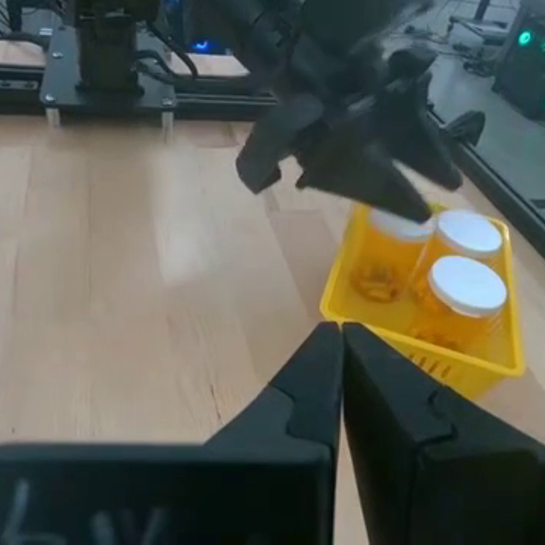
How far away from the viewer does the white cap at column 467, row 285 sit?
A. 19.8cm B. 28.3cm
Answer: B.
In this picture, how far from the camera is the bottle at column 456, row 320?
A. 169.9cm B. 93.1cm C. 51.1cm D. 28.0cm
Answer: D.
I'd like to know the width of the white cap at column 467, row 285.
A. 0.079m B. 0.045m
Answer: B.
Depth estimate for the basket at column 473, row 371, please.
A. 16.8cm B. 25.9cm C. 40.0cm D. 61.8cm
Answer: B.
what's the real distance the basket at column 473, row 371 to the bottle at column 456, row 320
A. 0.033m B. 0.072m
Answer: A.
